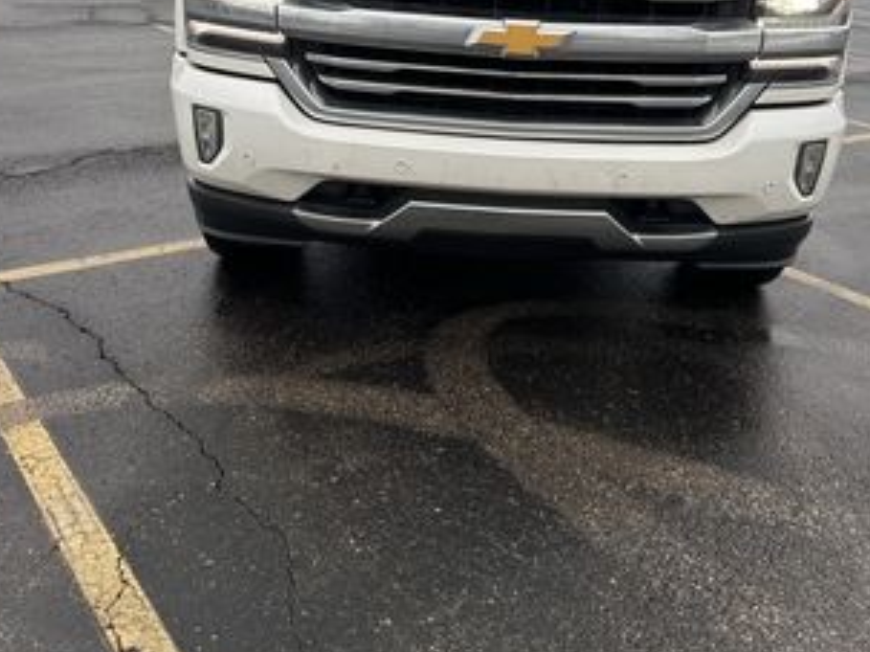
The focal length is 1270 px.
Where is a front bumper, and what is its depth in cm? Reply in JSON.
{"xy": [498, 176], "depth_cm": 359.6}
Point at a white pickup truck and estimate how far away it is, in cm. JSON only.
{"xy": [509, 24], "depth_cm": 360.2}
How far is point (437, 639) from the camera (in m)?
2.928
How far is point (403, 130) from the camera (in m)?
3.652
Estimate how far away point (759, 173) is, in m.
3.758
